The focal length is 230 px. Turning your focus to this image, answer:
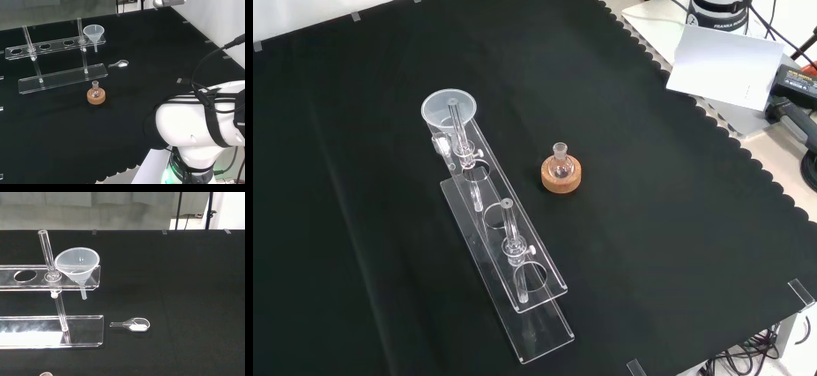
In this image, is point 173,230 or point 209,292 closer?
point 209,292

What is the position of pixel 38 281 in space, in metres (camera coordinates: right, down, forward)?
(-0.176, -0.005, 0.484)

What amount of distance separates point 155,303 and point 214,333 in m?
0.18

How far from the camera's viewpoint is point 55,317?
64.8 cm

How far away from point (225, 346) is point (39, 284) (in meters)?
0.47

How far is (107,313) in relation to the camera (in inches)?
26.20

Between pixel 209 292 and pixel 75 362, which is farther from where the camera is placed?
pixel 209 292

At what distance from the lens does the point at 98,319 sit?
646 mm

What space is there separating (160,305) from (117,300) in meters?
0.13

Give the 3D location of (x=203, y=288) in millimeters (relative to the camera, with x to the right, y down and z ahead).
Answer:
(258, 12, 758)

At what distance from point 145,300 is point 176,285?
5.06 inches

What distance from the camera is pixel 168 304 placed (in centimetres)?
69.8

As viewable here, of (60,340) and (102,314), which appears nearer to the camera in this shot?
(60,340)

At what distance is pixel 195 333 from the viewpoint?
61.8 cm

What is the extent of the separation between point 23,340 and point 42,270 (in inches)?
7.96

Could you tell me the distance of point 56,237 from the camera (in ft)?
3.22

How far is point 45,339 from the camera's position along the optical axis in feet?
1.95

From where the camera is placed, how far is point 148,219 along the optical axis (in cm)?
141.6

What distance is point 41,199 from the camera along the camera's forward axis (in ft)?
4.12

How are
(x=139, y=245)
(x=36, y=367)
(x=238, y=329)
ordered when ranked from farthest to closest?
(x=139, y=245) > (x=238, y=329) > (x=36, y=367)

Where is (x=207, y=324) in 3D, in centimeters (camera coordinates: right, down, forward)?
(22.8, 11.0, 64.2)

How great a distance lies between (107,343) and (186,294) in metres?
0.30

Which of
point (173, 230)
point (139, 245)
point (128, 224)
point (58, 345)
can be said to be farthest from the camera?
point (128, 224)
